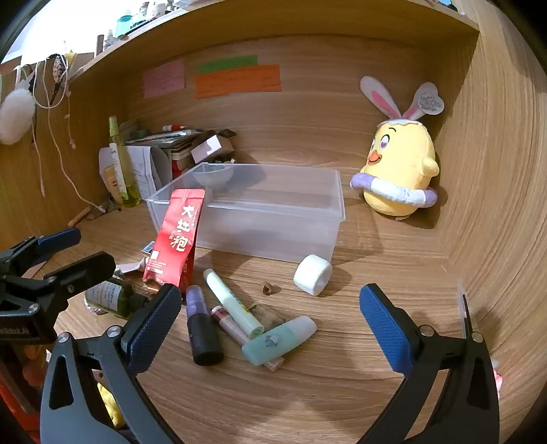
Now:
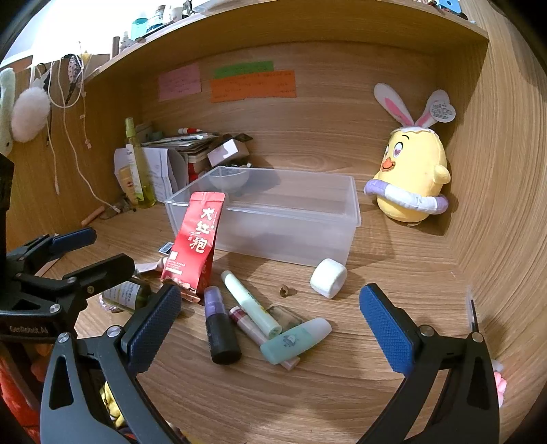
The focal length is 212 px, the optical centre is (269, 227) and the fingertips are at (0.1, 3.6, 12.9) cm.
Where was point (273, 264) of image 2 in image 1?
[257, 261]
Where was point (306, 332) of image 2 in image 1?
[290, 332]
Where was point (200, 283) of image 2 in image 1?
[181, 282]
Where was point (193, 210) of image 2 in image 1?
[174, 208]
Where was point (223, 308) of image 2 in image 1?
[204, 307]
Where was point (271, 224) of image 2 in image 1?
[254, 220]
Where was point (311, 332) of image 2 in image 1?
[295, 332]
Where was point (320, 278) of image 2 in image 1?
[303, 275]
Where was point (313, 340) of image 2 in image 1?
[297, 339]
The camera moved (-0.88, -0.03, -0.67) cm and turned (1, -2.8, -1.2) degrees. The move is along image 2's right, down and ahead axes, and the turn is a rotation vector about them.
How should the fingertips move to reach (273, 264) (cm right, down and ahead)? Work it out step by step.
In image 1: (257, 261)
Lens distortion: small
Without the rotation = (257, 261) rotated by (-1, 2.8, 1.2) degrees = (267, 265)
Shift in x = 267 − 273 = -6 px, too small to triangulate
Depth by eye ≈ 27.7 cm
Right of the camera ≈ 0.5 cm
Down from the camera ≈ 5.0 cm
From the fingertips = (right, down, depth) − fingertips = (0.5, 5.0, 27.7) − (0.1, 3.6, 12.9) = (0.4, 1.4, 14.8) cm
Between the fingers? no
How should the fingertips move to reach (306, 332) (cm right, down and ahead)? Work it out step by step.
In image 1: (290, 332)
Lens distortion: too large to triangulate
Depth by eye ≈ 16.5 cm
Right of the camera ≈ 3.2 cm
Down from the camera ≈ 9.2 cm
From the fingertips = (right, down, depth) − fingertips = (3.2, 9.2, 16.5) − (0.1, 3.6, 12.9) = (3.1, 5.6, 3.6) cm
Between the fingers? no
